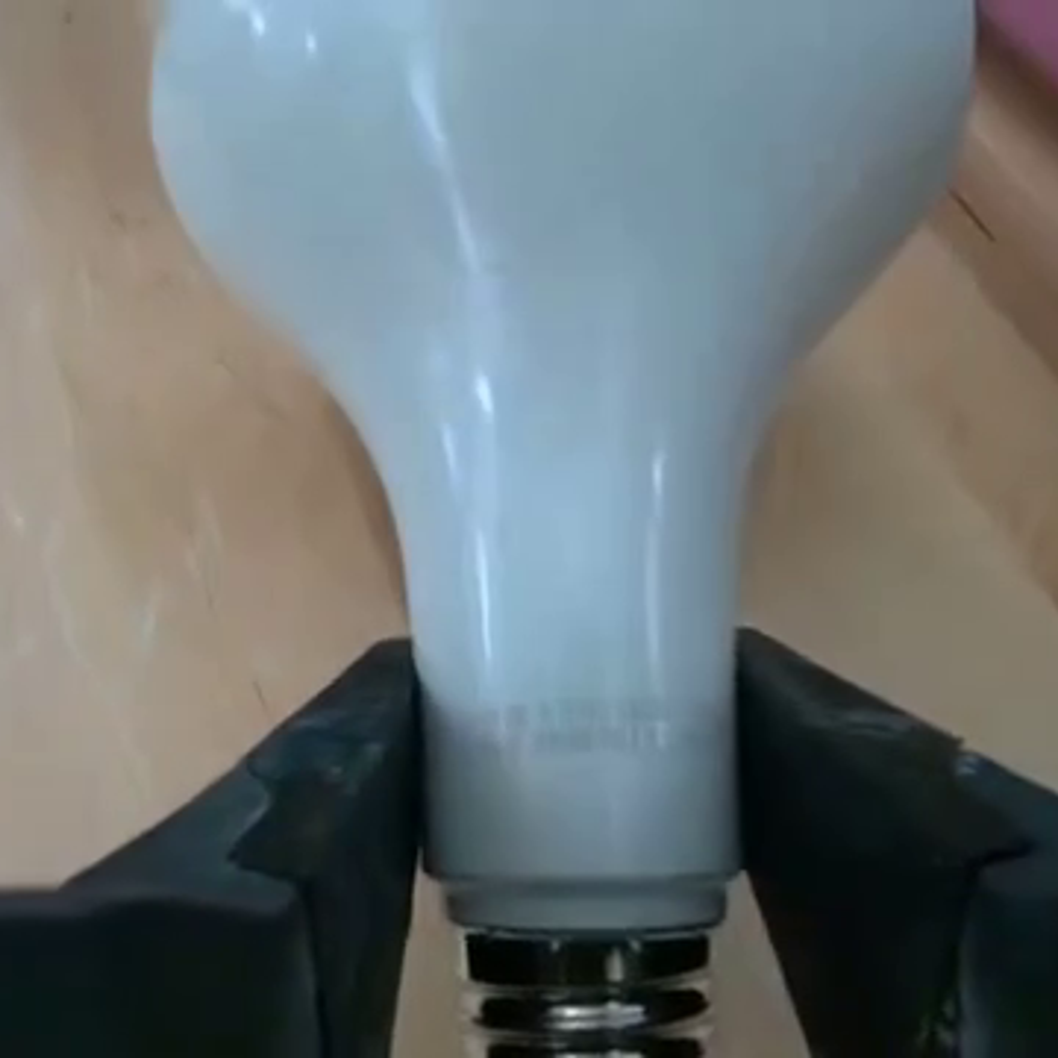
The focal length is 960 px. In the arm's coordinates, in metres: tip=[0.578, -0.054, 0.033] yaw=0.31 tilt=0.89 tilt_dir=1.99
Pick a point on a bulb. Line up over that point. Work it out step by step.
Bulb: at (553, 295)
Going straight down, the gripper lands at: (568, 693)
Error right in the image ≈ 0.002 m
Error up in the image ≈ 0.022 m
Image right, in the arm's axes = (cos(yaw), sin(yaw)) = (cos(0.31), sin(0.31)) = (0.952, 0.305)
Image up, in the arm's axes = (-sin(yaw), cos(yaw)) = (-0.305, 0.952)
Move = error right × image right + error up × image up = 0.002 × (0.952, 0.305) + 0.022 × (-0.305, 0.952) = (-0.005, 0.022) m
New position = tip + move = (0.578, -0.054) + (-0.005, 0.022) = (0.573, -0.032) m
Distance to move = √((-0.005)² + 0.022²) = 0.023 m
Lined up before moving (within 0.02 m)? 0.023 ≥ 0.02, so no
